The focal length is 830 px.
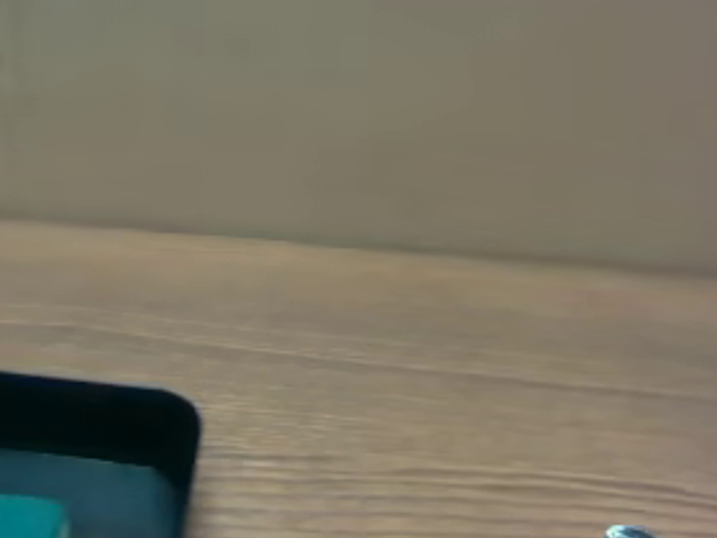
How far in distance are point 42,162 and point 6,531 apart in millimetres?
365

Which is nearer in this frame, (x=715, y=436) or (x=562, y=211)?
(x=715, y=436)

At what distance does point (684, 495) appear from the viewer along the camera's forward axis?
0.436 metres

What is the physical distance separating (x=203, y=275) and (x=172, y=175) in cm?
8.8

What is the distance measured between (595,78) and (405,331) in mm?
227

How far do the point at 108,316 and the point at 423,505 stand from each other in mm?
225

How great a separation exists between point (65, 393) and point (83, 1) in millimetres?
305

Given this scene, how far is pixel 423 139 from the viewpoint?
0.617 meters

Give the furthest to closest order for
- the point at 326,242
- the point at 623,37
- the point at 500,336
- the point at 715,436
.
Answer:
1. the point at 326,242
2. the point at 623,37
3. the point at 500,336
4. the point at 715,436

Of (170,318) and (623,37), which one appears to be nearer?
(170,318)

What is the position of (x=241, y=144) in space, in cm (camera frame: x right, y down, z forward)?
(-8.6, -9.0, 60.1)

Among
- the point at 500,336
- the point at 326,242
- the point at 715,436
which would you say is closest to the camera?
the point at 715,436

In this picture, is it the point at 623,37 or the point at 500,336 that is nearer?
the point at 500,336

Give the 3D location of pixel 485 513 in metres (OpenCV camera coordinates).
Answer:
(0.055, 0.111, 0.396)

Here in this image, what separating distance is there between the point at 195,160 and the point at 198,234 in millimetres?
60

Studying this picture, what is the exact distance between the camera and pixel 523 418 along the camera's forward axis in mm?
473

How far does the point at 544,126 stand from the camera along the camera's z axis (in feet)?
2.052

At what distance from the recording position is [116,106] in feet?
1.884

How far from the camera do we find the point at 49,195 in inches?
23.57

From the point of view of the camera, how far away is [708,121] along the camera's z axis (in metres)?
0.640

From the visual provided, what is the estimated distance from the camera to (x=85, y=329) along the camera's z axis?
1.571 ft

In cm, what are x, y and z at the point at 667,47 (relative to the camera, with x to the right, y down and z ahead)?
(20.2, -15.0, 61.0)

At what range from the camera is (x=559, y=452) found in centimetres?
45.1
